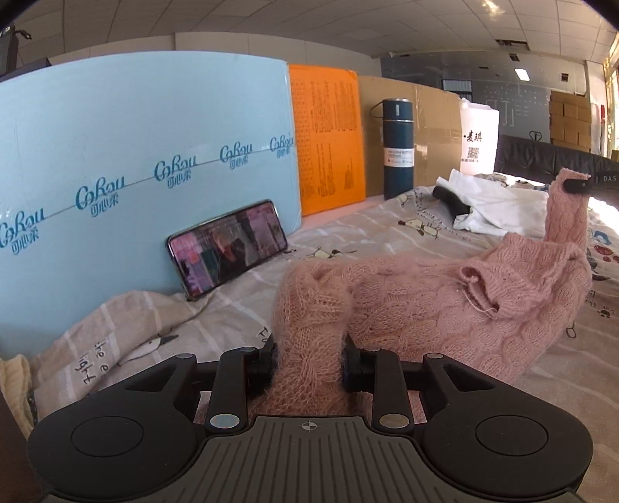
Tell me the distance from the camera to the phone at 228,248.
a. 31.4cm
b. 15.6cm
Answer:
a.
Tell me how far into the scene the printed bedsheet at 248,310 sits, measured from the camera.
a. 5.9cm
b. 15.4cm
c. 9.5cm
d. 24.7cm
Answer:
d.
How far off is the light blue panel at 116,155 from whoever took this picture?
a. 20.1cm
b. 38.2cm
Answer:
a.
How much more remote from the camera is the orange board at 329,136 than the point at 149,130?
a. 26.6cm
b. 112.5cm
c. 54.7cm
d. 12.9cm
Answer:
a.
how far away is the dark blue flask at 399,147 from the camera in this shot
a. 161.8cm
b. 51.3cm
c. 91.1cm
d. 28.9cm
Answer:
b.
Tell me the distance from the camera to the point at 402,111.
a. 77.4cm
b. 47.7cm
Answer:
b.
